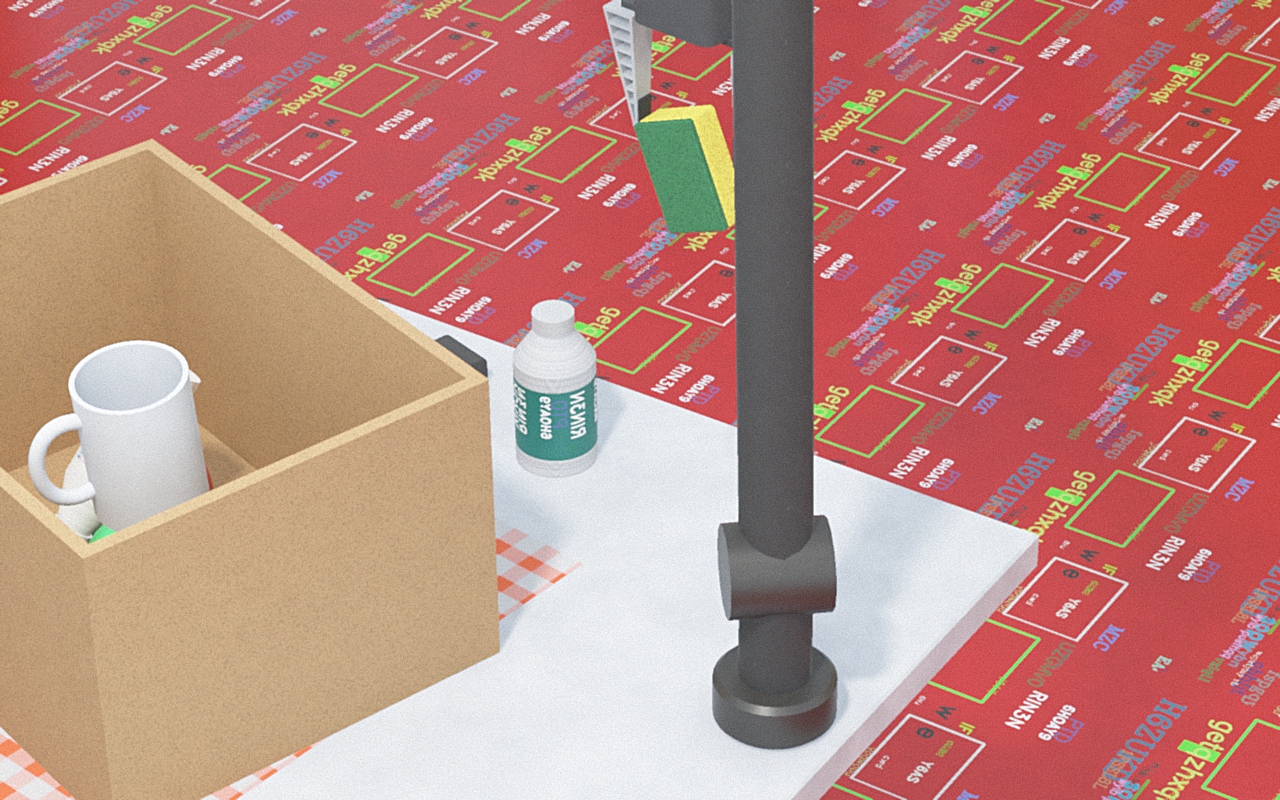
Prompt: Distance of the spot at (707, 219) from camera < 600 centimetres? Reply YES or NO.
Response: YES.

Prompt: Give me the range from the camera to the bottle at (555, 395). Measure in centimeters. No need to be exact. Don't use digits.
Response: Two hundred fifty centimetres.

Prompt: Pick the farther one: the mug at (129, 435) or the sponge at (689, 168).
Response: The sponge.

